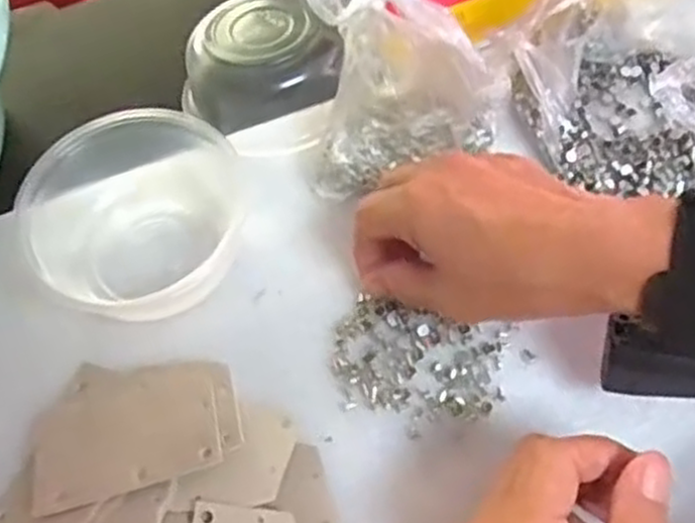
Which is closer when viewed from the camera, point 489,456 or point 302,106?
point 489,456

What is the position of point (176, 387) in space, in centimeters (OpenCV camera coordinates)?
(-8.0, 5.8, 36.8)

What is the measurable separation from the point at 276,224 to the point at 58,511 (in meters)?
0.17

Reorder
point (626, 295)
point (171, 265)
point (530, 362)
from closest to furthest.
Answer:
point (626, 295) < point (530, 362) < point (171, 265)

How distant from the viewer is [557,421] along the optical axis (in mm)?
358

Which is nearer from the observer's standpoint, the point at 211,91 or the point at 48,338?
the point at 48,338

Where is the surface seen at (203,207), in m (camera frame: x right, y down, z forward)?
(-0.079, -0.030, 0.436)

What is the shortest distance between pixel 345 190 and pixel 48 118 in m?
0.23

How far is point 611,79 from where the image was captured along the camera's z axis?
0.46m

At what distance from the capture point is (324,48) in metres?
0.45

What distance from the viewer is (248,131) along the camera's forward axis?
454mm

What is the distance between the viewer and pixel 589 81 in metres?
0.46

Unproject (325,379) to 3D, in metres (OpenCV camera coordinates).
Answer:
(-0.011, 0.057, 0.380)

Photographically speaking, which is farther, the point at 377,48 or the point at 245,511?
the point at 377,48

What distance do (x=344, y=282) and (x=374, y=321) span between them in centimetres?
2.8

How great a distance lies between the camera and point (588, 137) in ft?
1.42

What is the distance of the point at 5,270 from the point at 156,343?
10.1 cm

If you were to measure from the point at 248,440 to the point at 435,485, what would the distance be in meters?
0.09

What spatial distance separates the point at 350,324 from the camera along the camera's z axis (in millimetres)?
392

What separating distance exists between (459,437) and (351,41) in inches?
7.82

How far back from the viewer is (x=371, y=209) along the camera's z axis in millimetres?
357

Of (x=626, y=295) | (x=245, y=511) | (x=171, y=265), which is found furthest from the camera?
(x=171, y=265)

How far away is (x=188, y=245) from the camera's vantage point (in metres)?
0.43
